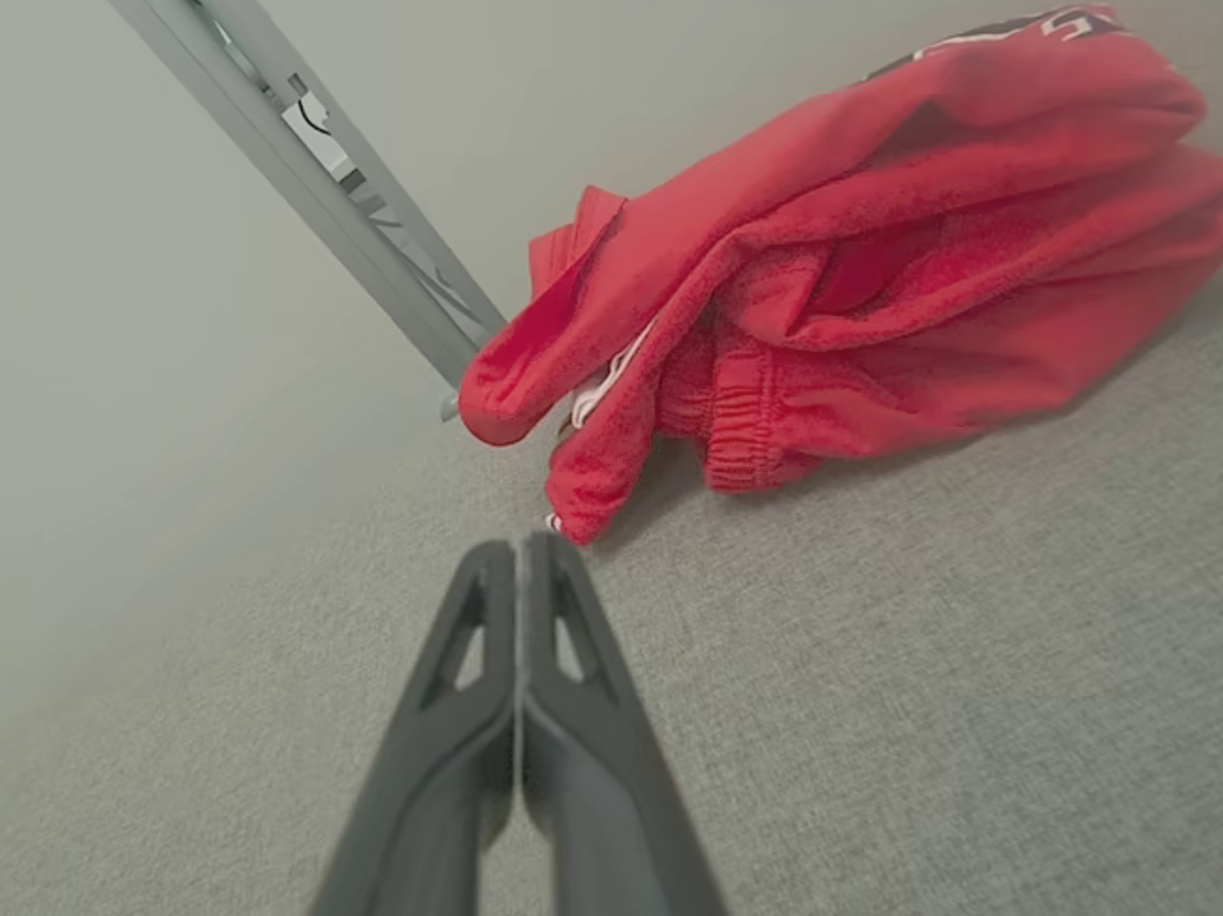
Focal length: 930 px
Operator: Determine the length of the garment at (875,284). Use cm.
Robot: 19.5 centimetres.
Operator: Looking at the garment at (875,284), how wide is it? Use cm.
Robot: 9.1 centimetres.
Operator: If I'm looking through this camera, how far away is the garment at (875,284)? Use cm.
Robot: 23.7 centimetres.
